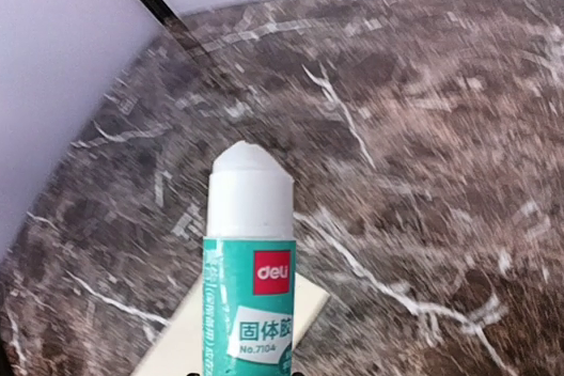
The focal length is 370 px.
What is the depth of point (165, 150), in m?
0.47
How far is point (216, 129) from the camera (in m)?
0.43
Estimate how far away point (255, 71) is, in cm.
44.8
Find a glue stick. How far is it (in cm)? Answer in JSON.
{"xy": [249, 245], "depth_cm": 8.4}
